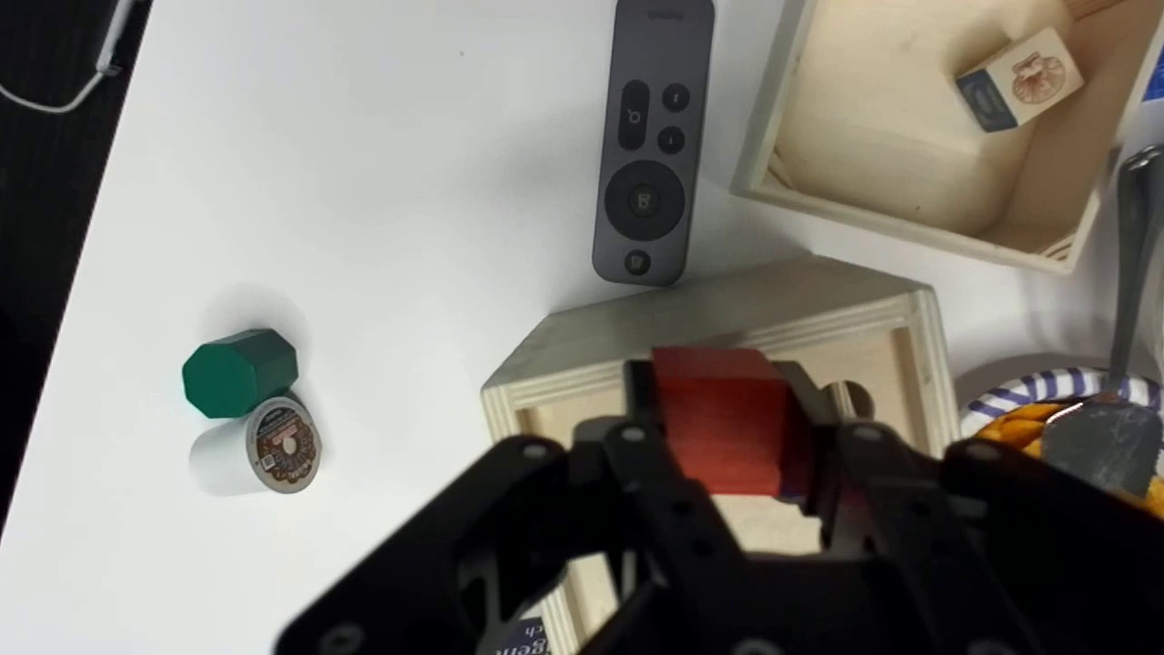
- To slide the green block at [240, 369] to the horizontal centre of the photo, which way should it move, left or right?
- Right.
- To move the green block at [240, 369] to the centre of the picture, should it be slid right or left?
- Right.
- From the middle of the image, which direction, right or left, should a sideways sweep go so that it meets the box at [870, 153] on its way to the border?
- Right.
